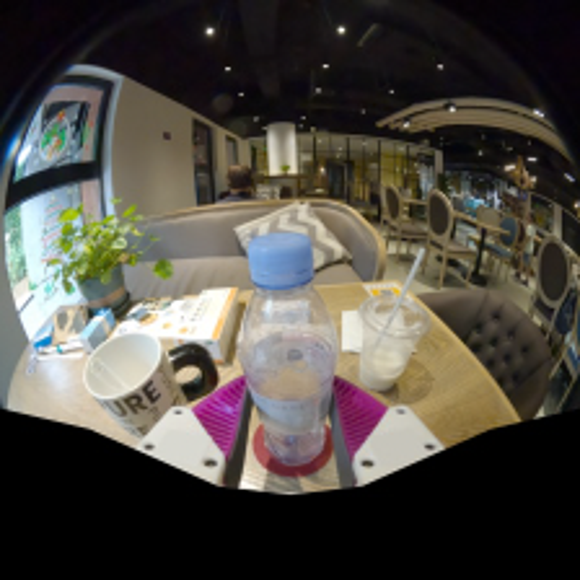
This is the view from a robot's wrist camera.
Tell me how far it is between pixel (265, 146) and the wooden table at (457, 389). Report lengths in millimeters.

roughly 6794mm

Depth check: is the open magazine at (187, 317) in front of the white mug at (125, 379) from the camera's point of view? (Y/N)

N

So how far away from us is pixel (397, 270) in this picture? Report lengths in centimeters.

Somewhere near 257.9cm.

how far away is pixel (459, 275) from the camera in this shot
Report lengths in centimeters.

Close to 240.0cm.

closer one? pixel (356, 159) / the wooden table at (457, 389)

The closer one is the wooden table at (457, 389).

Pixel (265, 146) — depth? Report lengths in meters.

Around 5.486m.

